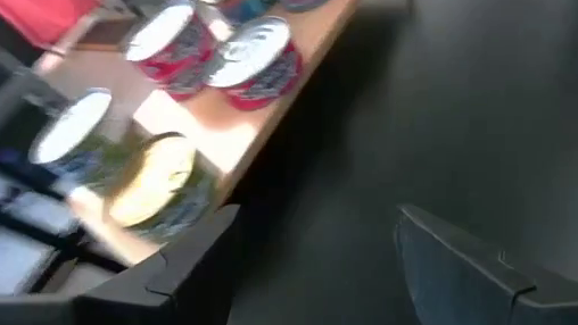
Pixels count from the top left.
Query: Of the point at <490, 178> and the point at <391, 108>, which lies nearer to the camera?
Result: That would be the point at <490, 178>.
Query: Of the point at <323, 27> and the point at <571, 221>, which lies nearer to the camera?
Result: That would be the point at <571, 221>.
Query: Of the point at <577, 52> and the point at <368, 10>, which lies nearer to the camera?
Result: That would be the point at <577, 52>.
Query: Is the point at <517, 35> less than 20 centimeters away from where the picture was taken?
Result: No.
Query: Give me the direct distance from the point at <490, 178> to the point at <571, 221>.
Result: About 4.8 centimeters.
